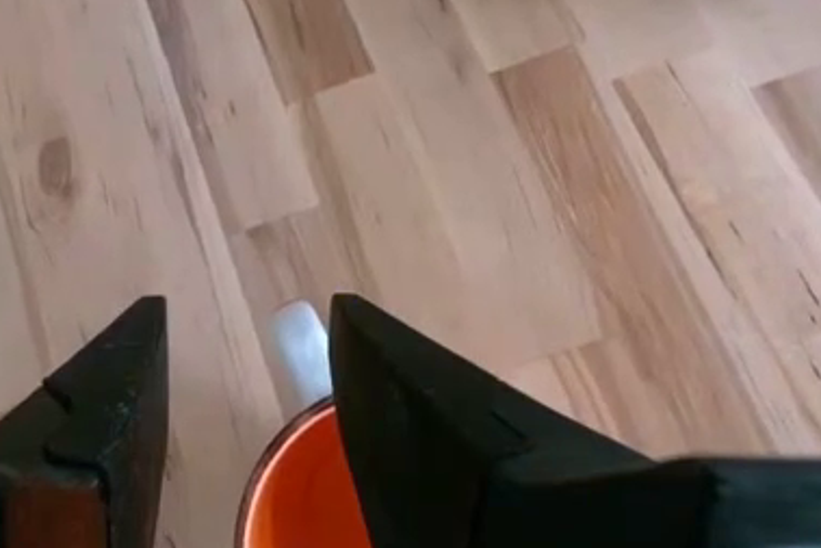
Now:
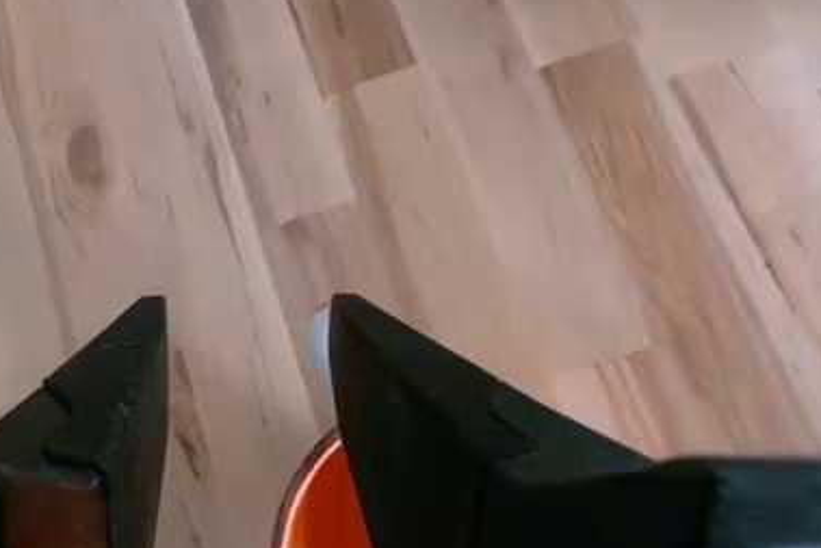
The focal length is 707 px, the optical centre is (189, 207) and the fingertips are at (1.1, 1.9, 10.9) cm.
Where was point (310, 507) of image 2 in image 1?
[274, 502]
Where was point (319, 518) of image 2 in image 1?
[284, 514]
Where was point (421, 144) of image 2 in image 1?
[380, 148]
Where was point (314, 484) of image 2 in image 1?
[277, 478]
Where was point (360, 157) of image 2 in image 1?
[323, 162]
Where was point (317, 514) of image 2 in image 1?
[281, 509]
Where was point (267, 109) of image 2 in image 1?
[232, 118]
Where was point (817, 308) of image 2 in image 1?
[757, 296]
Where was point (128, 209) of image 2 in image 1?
[99, 218]
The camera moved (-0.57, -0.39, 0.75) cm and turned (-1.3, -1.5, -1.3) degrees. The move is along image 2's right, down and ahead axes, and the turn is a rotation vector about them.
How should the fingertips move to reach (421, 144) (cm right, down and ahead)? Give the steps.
Match in image 1: (380, 148)
Lens distortion: small
With the camera's turn undone = (380, 148) rotated by (1.3, 1.5, 1.3) degrees = (402, 136)
Shift in x = 402 - 421 = -19 px
Pixels from centre = 402 - 189 = 213 px
Depth = (focal length * move right - pixels from centre * move ahead) / shift = (707 * (-0.57) - 213 * 0.75) / (-19) = (-402.99 - 159.75) / (-19) = -562.74 / (-19) = 29.6 cm
Right of the camera = (x - centre x) * depth / focal length = (421 - 189) * 29.6 / 707 = 9.7 cm
Down from the camera = (y - centre y) * depth / focal length = (144 - 207) * 29.6 / 707 = -2.6 cm
From the fingertips = (right, down, depth) - fingertips = (9.7, -2.6, 29.6) - (1.1, 1.9, 10.9) = (8.6, -4.5, 18.7) cm
If I closed now, would that point be between the fingertips? no
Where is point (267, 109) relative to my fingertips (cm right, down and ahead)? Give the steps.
Match in image 1: (232, 118)
Lens distortion: small
With the camera's turn undone = (232, 118) rotated by (1.3, 1.5, 1.3) degrees = (253, 103)
Shift in x = 253 - 267 = -14 px
Pixels from centre = 253 - 189 = 64 px
Depth = (focal length * move right - pixels from centre * move ahead) / shift = (707 * (-0.57) - 64 * 0.75) / (-14) = (-402.99 - 48) / (-14) = -450.99 / (-14) = 32.2 cm
Right of the camera = (x - centre x) * depth / focal length = (267 - 189) * 32.2 / 707 = 3.6 cm
Down from the camera = (y - centre y) * depth / focal length = (109 - 207) * 32.2 / 707 = -4.5 cm
From the fingertips = (right, down, depth) - fingertips = (3.6, -4.5, 32.2) - (1.1, 1.9, 10.9) = (2.5, -6.4, 21.3) cm
If I closed now, would that point be between the fingertips? no
